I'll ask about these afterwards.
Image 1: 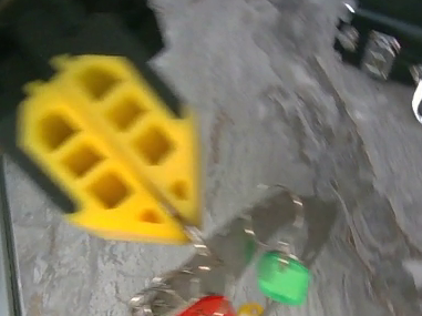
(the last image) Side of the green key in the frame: right.
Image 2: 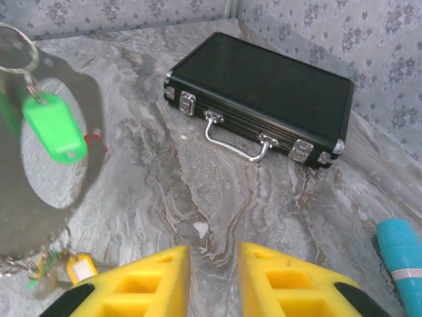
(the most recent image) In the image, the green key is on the left.
